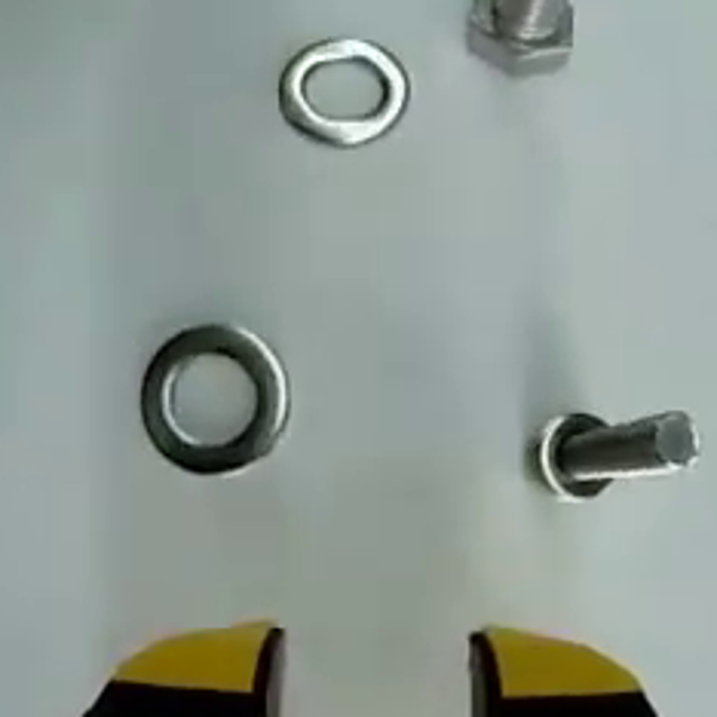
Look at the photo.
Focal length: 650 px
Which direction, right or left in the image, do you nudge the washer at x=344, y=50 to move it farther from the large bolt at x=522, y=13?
left
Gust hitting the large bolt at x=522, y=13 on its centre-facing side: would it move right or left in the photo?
right
